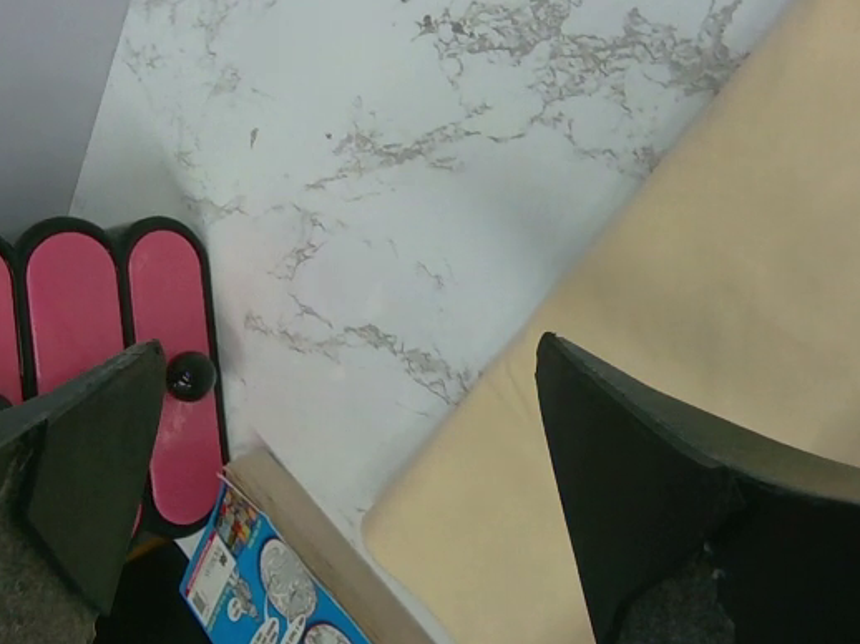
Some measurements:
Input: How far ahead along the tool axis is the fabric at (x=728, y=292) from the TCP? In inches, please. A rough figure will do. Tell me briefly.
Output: 2in.
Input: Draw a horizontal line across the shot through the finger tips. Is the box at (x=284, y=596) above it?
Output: No.
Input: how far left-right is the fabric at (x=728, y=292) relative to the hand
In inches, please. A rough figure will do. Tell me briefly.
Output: 5in right.
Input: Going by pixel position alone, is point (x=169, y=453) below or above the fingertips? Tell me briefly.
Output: Point (x=169, y=453) appears below the fingertips in the camera image.
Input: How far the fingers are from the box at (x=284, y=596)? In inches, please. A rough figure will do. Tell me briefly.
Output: The gap is 11in.
